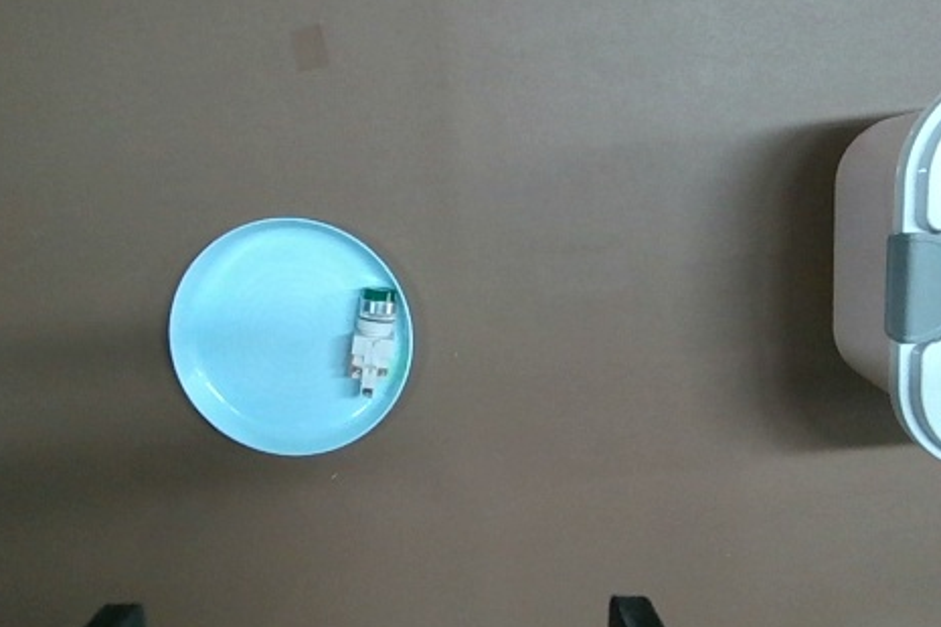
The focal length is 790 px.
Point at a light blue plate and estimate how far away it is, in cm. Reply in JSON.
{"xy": [266, 302], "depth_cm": 60.3}
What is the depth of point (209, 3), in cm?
56.3
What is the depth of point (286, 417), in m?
0.62
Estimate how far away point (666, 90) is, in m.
0.57
